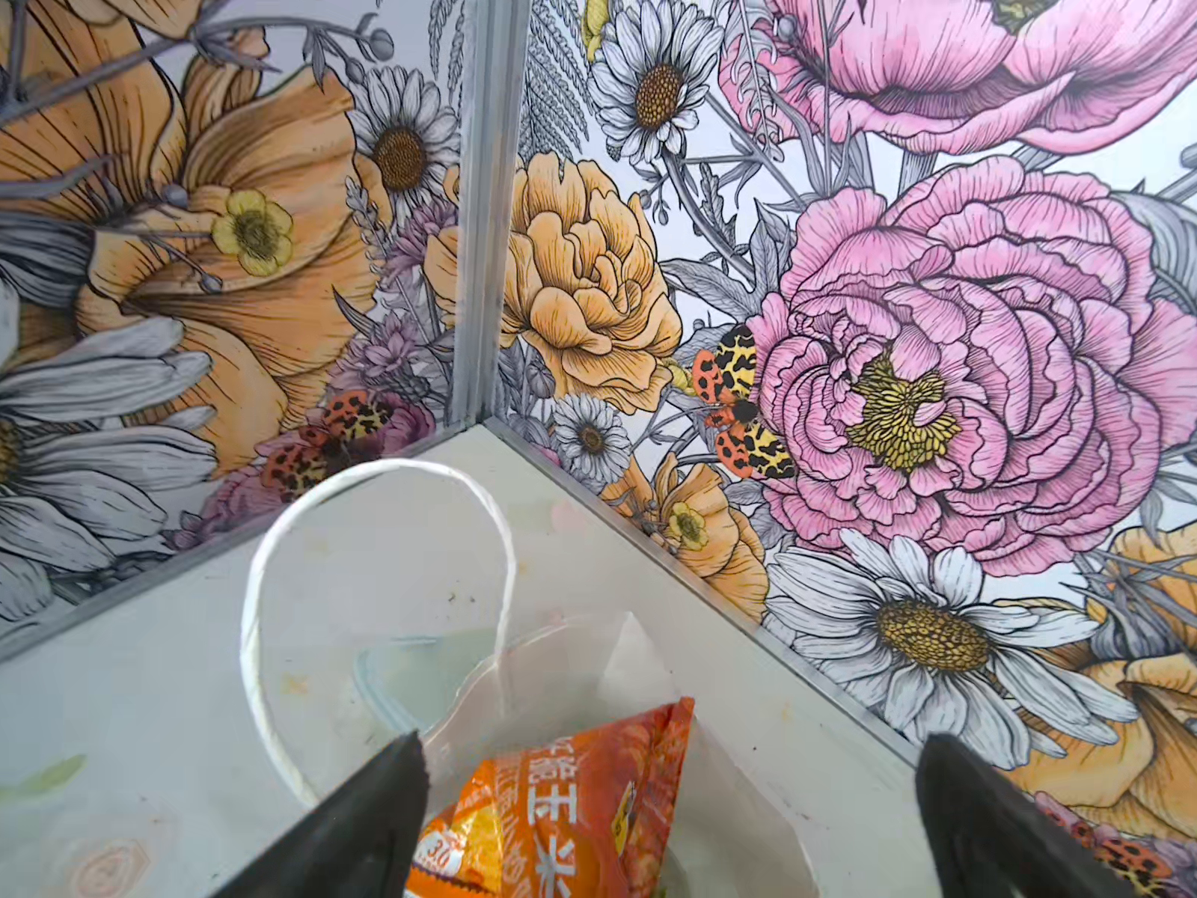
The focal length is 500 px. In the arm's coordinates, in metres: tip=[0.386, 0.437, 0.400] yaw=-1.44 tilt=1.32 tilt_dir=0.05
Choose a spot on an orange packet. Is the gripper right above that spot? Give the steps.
Orange packet: pixel (568, 809)
Going straight down, the gripper lands: below the picture
Error right in the picture ≈ -0.002 m
Error up in the picture ≈ 0.023 m
Picture right, in the arm's axes = (cos(yaw), sin(yaw)) = (cos(-1.44), sin(-1.44)) = (0.130, -0.991)
Picture up, in the arm's axes = (-sin(yaw), cos(yaw)) = (0.991, 0.130)
Move = error right × picture right + error up × picture up = -0.002 × (0.130, -0.991) + 0.023 × (0.991, 0.130) = (0.023, 0.005) m
New position = tip + move = (0.386, 0.437) + (0.023, 0.005) = (0.409, 0.442) m
Distance to move = √(0.023² + 0.005²) = 0.024 m
Lined up (within 0.02 m)? 0.024 ≥ 0.02, so no
